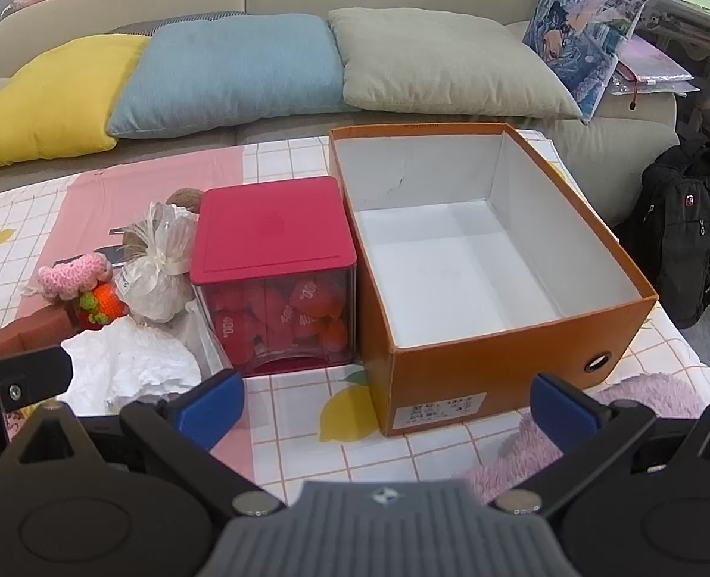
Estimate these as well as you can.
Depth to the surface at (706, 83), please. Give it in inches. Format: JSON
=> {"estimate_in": 58.0}
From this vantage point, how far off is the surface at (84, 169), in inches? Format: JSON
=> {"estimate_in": 26.4}
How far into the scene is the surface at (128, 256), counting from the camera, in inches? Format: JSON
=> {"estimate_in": 15.9}
